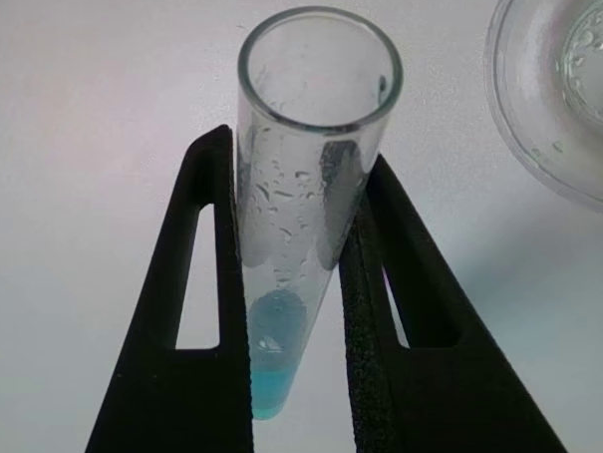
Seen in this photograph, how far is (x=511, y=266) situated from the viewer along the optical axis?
0.245 meters

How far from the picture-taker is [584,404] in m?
0.247

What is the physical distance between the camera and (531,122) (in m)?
0.216

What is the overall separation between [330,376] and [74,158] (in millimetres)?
158

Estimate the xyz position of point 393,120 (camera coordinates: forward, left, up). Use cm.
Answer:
(24.9, -3.4, 4.1)

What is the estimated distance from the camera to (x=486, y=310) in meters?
0.252

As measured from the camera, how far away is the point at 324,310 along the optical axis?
27.5 centimetres

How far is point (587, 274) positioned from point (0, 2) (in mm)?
289

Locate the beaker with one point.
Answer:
(510,68)

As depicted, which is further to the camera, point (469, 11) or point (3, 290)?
point (3, 290)

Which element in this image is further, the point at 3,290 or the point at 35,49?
the point at 3,290

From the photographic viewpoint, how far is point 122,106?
0.289 meters

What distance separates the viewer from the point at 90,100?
29.5 centimetres

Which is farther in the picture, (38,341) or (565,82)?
(38,341)

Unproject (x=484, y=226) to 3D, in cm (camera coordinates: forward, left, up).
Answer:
(24.6, -6.6, 0.1)

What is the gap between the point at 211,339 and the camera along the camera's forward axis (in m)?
0.296

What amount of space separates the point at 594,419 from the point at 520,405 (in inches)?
7.58

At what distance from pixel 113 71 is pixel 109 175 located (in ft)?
0.162
